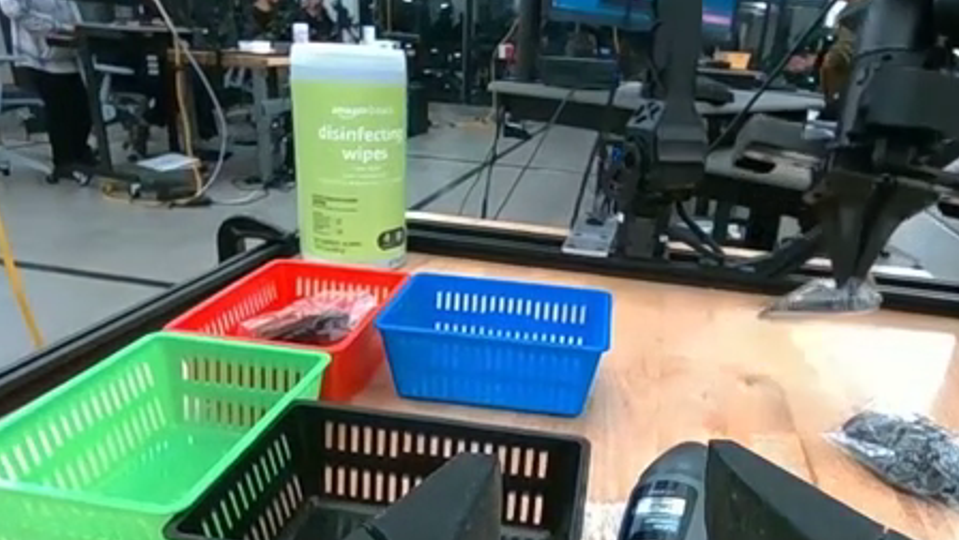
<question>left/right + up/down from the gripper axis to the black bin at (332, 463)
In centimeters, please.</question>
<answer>11.9 cm left, 12.9 cm down</answer>
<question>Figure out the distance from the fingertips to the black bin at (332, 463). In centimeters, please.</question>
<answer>~28.5 cm</answer>
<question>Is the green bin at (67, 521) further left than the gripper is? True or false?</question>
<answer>true</answer>
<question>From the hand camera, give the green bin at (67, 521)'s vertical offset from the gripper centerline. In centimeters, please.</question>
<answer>11.1 cm down</answer>
